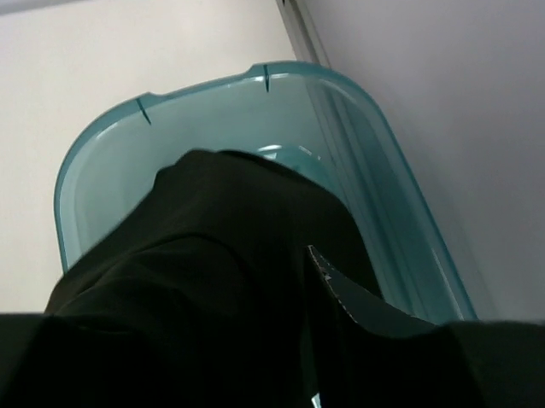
Comparing point (1, 241) and point (73, 199), the smaller distance from the camera belongs to point (73, 199).
Between point (424, 289) and point (315, 169), the more distant from the lens is point (315, 169).
Point (149, 50) has a depth from the camera of 35.9 cm.
Point (113, 118) appears at a camera distance of 24.8 cm.
The camera sees point (113, 43) at a depth of 35.9 cm.
